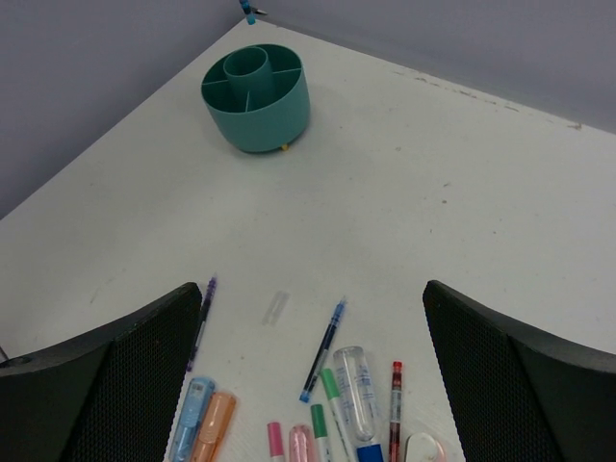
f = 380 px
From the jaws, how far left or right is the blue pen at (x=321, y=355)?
Right 0.8 cm
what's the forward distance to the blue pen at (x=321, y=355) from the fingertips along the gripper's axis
8.1 cm
